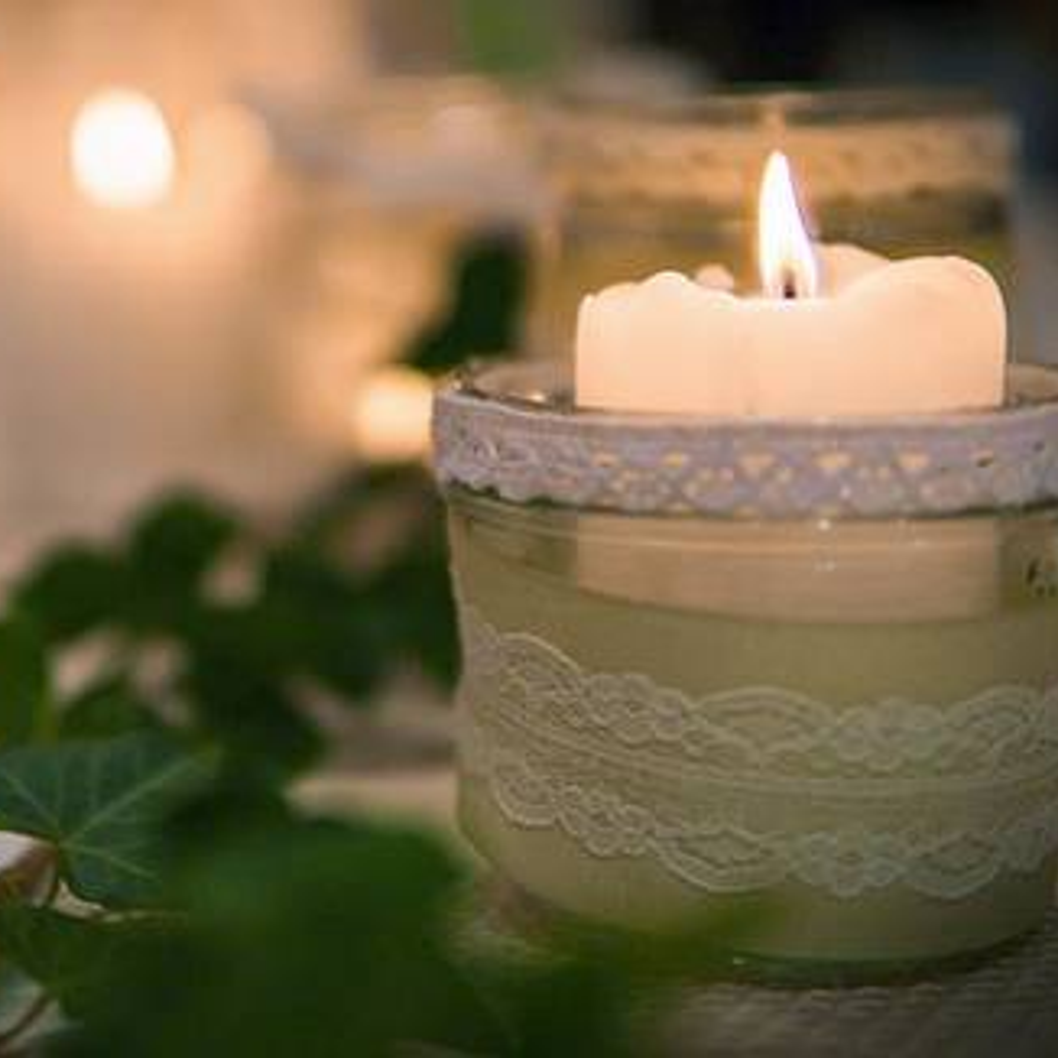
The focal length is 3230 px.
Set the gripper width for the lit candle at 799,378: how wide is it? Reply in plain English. It's about 5.6 cm across.
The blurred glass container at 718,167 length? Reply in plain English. It measures roughly 8.1 cm.
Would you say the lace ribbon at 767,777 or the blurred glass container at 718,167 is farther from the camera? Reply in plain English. The blurred glass container is farther.
